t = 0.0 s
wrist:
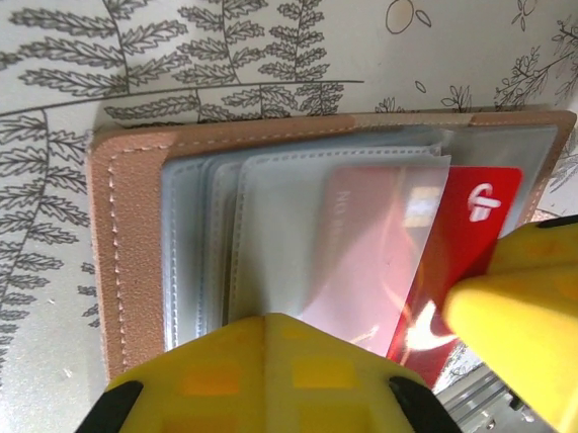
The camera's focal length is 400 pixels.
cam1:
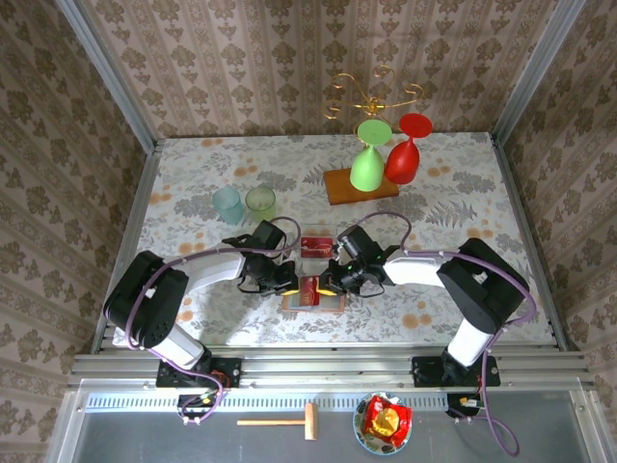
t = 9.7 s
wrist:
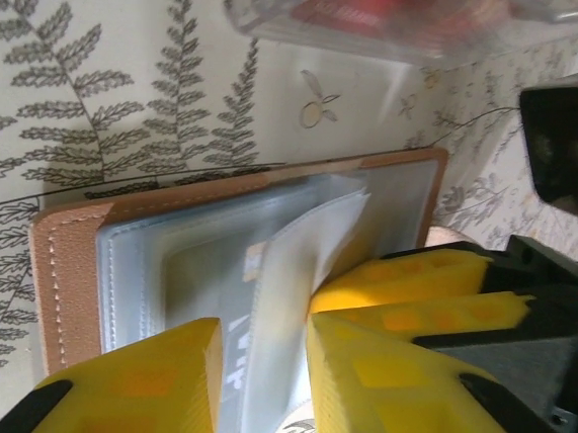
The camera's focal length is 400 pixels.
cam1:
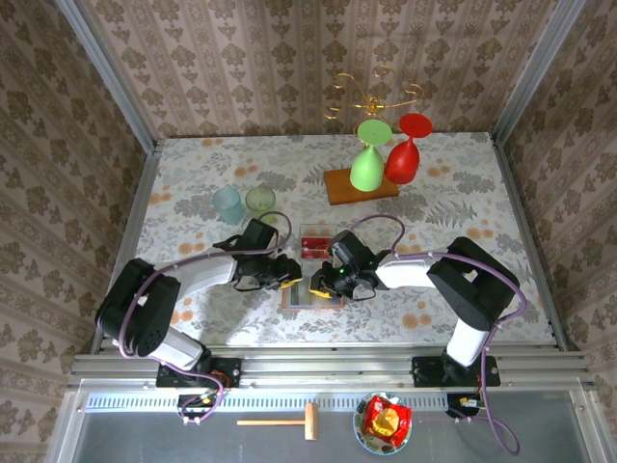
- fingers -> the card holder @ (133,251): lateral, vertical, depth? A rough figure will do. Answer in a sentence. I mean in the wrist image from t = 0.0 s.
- The fingertips need to go 25 mm left, 29 mm up and 7 mm back.
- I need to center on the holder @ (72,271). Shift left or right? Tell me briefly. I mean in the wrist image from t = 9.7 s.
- Left, I think.
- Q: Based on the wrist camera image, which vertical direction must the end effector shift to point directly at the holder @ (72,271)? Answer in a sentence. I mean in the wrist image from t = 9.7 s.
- Nudge it up.
